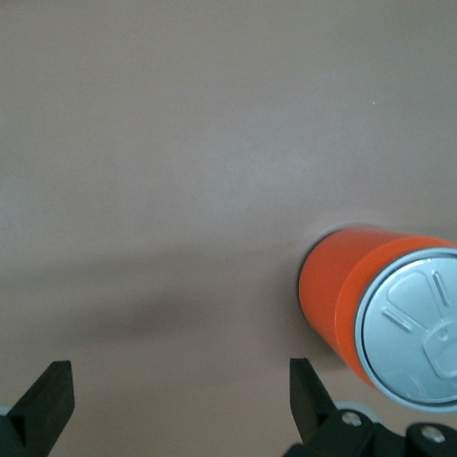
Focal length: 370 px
Q1. Which way to the orange can at <366, 295> from the tool tip, left or right?
A1. right

Q2. Estimate the camera's range to the orange can at <366, 295>.
A2. roughly 35.7 centimetres

